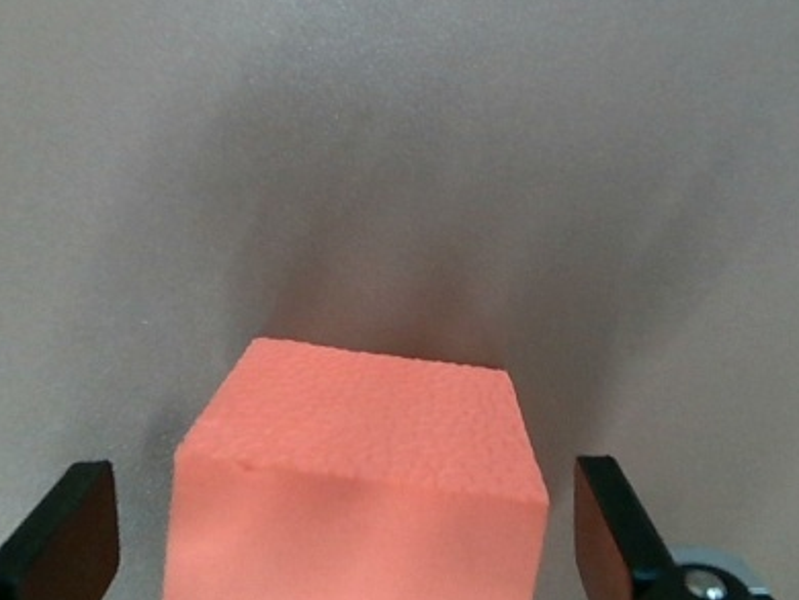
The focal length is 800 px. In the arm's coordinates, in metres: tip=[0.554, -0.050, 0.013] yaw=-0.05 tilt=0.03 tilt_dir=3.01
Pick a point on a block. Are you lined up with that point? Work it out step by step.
Block: pixel (359, 508)
Going straight down, the gripper lands at: (345, 473)
Error right in the image ≈ 0.005 m
Error up in the image ≈ 0.013 m (measured parallel to the ground, though from here the point appears below the landing spot)
Image right, in the arm's axes = (cos(yaw), sin(yaw)) = (cos(-0.05), sin(-0.05)) = (0.999, -0.050)
Image up, in the arm's axes = (-sin(yaw), cos(yaw)) = (0.050, 0.999)
Move = error right · image right + error up · image up = 0.005 · (0.999, -0.050) + 0.013 · (0.050, 0.999) = (0.006, 0.013) m
Goal = tip + move = (0.554, -0.050) + (0.006, 0.013) = (0.560, -0.037) m
Length of the move = √(0.006² + 0.013²) = 0.014 m
Lined up (within 0.02 m)? 0.014 < 0.02, so yes
